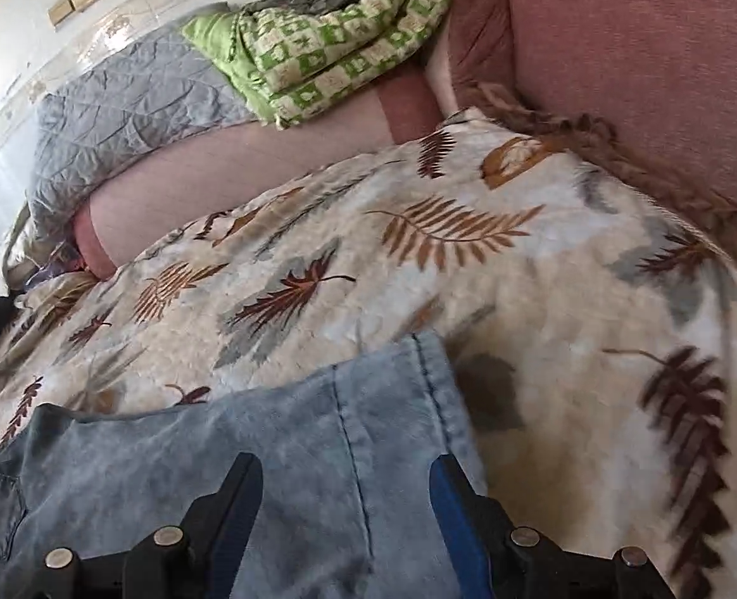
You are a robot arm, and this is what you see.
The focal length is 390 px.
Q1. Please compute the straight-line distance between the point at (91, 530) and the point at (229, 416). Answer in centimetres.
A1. 14.9 centimetres

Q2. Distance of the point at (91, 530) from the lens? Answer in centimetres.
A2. 19.4 centimetres

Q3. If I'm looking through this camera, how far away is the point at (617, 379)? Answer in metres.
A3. 0.190 metres

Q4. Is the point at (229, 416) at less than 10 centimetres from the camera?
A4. no

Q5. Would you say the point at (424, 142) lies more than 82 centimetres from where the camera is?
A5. no

